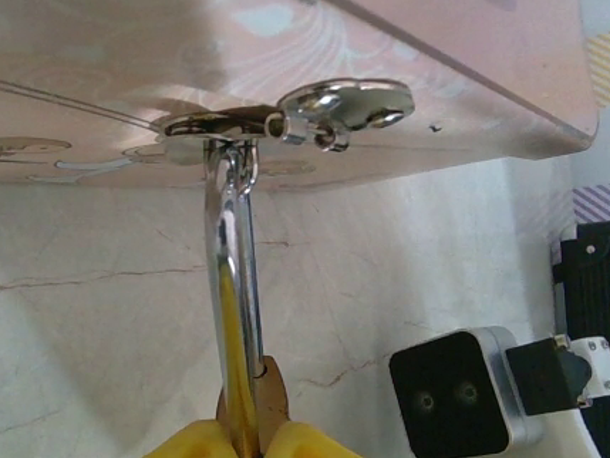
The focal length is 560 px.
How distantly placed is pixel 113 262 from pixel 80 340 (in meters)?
0.020

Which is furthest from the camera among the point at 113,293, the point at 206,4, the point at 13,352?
the point at 113,293

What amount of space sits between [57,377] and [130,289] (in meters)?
0.027

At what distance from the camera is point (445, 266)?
29.3 cm

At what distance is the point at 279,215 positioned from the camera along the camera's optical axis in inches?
7.16

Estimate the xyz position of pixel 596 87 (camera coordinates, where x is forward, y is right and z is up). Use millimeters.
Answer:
(668, 327, 159)

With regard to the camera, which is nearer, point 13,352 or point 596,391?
point 13,352

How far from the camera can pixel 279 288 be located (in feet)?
0.581

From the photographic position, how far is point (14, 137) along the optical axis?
0.223 ft

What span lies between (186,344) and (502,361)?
10.9 cm

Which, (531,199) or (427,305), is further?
(531,199)

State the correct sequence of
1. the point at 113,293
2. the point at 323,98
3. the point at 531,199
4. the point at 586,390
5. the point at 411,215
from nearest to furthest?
the point at 323,98 → the point at 113,293 → the point at 586,390 → the point at 411,215 → the point at 531,199

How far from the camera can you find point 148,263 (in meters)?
0.135

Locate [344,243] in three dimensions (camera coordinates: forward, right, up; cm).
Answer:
(21.3, 1.5, -0.6)

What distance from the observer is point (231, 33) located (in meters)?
0.045

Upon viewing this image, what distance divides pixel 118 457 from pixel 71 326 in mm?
32

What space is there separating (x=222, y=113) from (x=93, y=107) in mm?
15

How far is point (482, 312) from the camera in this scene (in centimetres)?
33.3

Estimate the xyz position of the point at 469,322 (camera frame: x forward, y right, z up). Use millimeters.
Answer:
(314, 89, -51)

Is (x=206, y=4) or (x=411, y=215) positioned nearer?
(x=206, y=4)

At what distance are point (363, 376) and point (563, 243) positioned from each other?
324mm

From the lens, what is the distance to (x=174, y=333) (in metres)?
0.139

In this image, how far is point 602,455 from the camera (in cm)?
43.1
